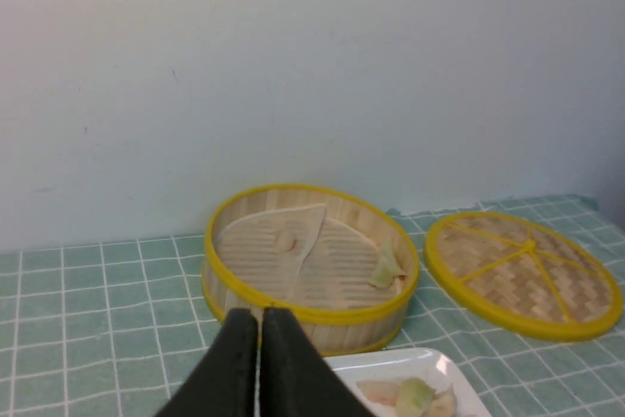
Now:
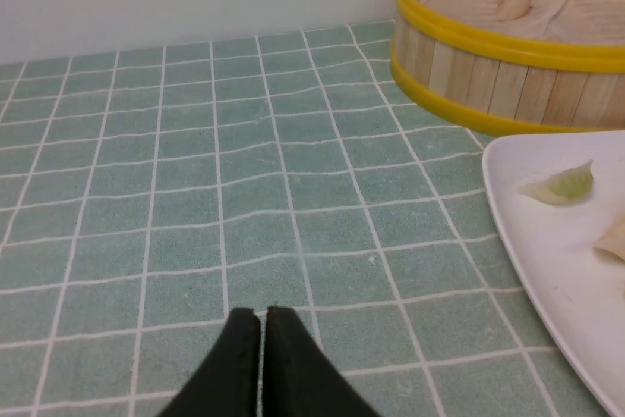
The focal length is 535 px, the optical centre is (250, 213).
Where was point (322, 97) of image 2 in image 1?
[150, 312]
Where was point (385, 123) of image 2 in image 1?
[194, 338]
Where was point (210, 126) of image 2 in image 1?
[60, 341]
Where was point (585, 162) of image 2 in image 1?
hidden
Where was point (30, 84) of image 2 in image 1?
out of view
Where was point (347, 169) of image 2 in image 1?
[164, 384]
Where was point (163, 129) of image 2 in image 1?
[19, 345]
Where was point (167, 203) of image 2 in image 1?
out of view
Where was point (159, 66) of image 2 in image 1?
[16, 274]
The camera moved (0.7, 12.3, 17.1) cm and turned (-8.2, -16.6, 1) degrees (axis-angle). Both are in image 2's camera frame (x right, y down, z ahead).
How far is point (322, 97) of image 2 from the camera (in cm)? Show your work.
Same point in image 1: (150, 312)
Lens distortion: small
Without the rotation = (150, 312) rotated by (8.2, 16.6, -1) degrees = (308, 234)
Parallax in y = 234 - 97 = 137 px
Pixels from centre = 234 - 213 = 21 px
Depth = (focal length × move down - pixels from centre × move ahead) / parallax = (535 × 12.3 - 21 × 17.1) / 137 = (6580.5 - 359.1) / 137 = 6221.4 / 137 = 45.4 cm
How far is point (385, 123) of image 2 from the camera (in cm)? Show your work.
Same point in image 1: (194, 338)
Lens distortion: small
Without the rotation = (194, 338) rotated by (8.2, 16.6, -1) degrees = (352, 259)
Parallax in y = 259 - 123 = 136 px
Pixels from centre = 259 - 213 = 46 px
Depth = (focal length × move down - pixels from centre × move ahead) / parallax = (535 × 12.3 - 46 × 17.1) / 136 = (6580.5 - 786.6) / 136 = 5793.9 / 136 = 42.6 cm
